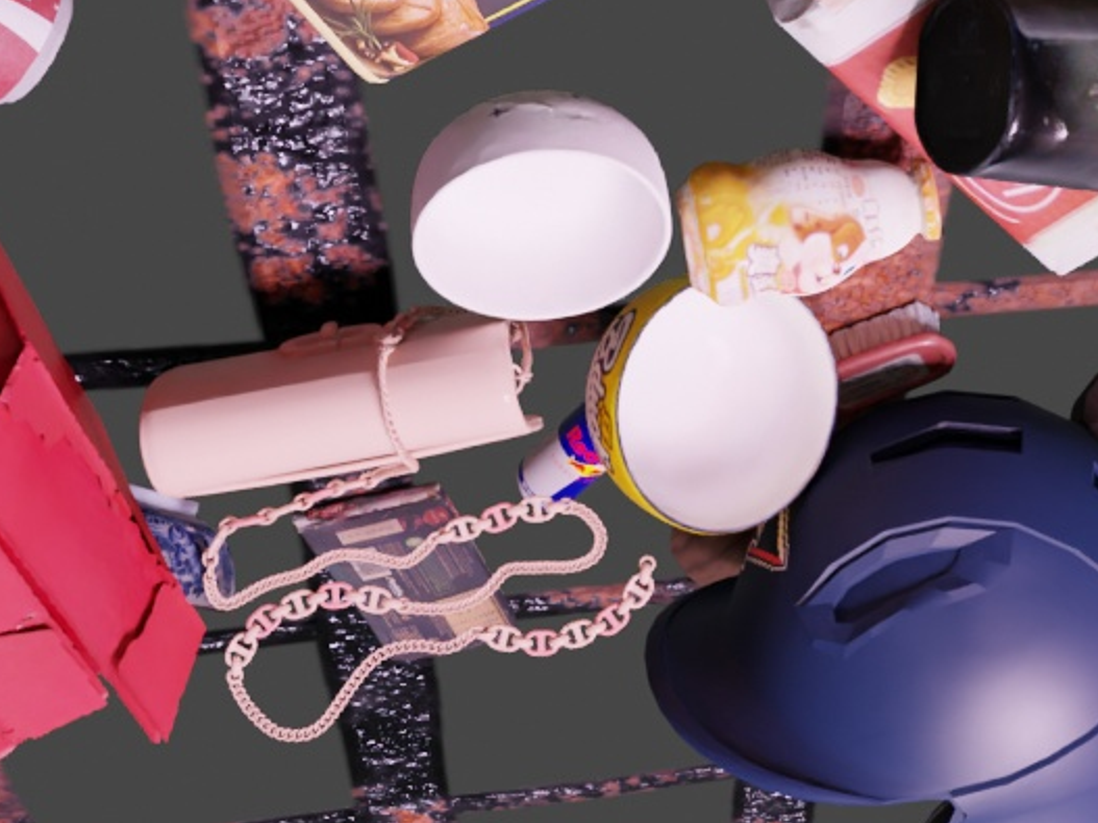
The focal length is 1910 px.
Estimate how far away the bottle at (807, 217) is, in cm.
81.1
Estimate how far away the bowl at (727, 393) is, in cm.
87.0
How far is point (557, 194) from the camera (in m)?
0.749
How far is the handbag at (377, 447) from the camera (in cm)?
82.2
